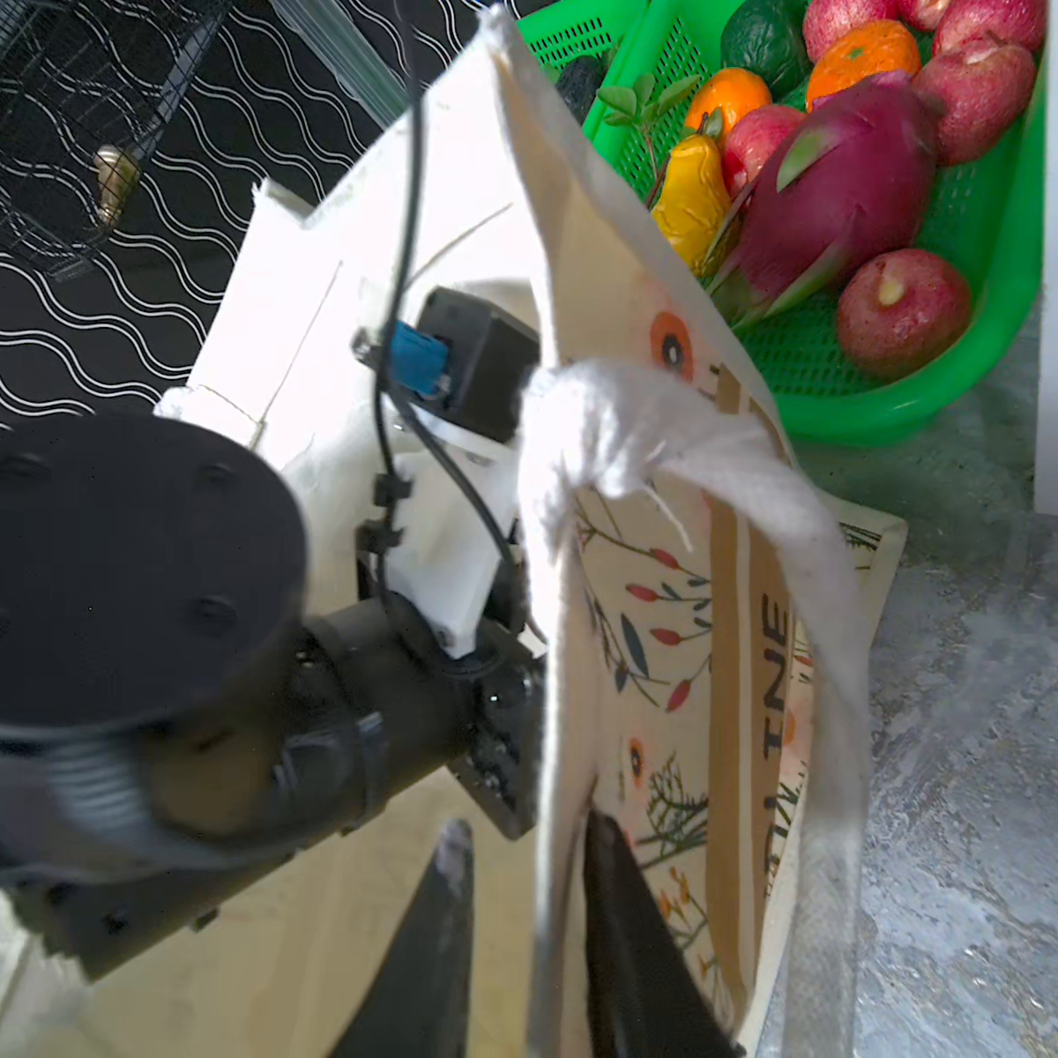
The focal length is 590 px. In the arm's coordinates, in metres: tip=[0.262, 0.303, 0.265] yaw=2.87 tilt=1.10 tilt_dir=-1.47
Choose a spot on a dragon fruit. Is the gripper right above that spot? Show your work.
Dragon fruit: pixel (833, 204)
Going straight down, the gripper lands at: (842, 859)
Error right in the image ~ 0.081 m
Error up in the image ~ 0.279 m
Image right, in the arm's axes = (cos(yaw), sin(yaw)) = (cos(2.87), sin(2.87)) = (-0.963, 0.268)
Image up, in the arm's axes = (-sin(yaw), cos(yaw)) = (-0.268, -0.963)
Move = error right * image right + error up * image up = 0.081 * (-0.963, 0.268) + 0.279 * (-0.268, -0.963) = (-0.153, -0.247) m
Target = tip + move = (0.262, 0.303) + (-0.153, -0.247) = (0.109, 0.056) m
Length of the move = sqrt((-0.153)**2 + (-0.247)**2) = 0.291 m
Lined up (within 0.02 m)? 0.291 >= 0.02, so no
